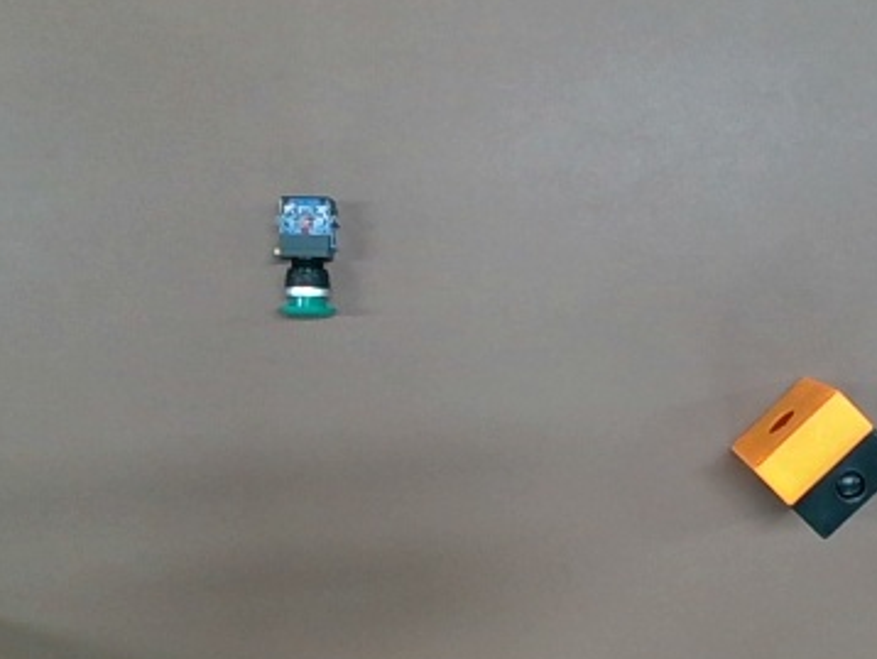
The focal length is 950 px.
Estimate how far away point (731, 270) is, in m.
0.646
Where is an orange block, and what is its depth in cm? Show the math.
Location: (812, 425)
Endpoints: (762, 477), (844, 396)
Size in pixels = sqrt((844 - 762)^2 + (477 - 396)^2) = 115 px
Actual size: about 7.0 cm
Depth = focal length * actual size / size in pixels = 950 * 7.0 / 115 = 57.8 cm
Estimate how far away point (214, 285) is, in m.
0.655
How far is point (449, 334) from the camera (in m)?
0.656
